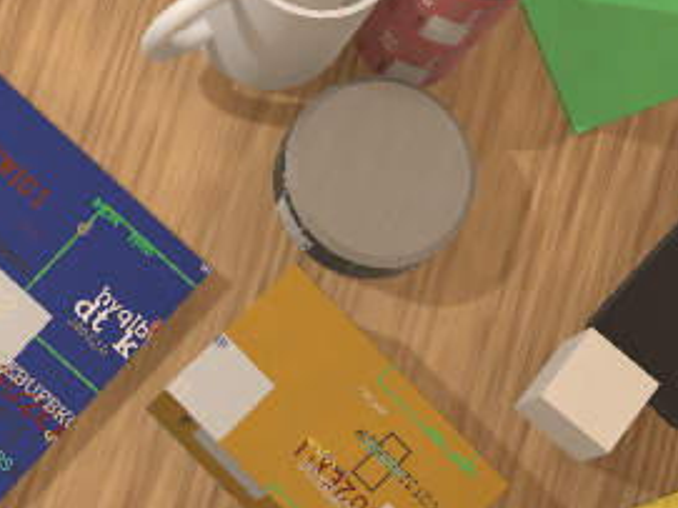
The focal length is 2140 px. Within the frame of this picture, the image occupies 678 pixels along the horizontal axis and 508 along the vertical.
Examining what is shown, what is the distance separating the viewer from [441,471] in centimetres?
87.3

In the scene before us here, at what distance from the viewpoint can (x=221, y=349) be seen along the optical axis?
863mm

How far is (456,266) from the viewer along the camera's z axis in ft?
3.14

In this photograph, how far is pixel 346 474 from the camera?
86.4cm

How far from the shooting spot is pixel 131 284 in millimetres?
910
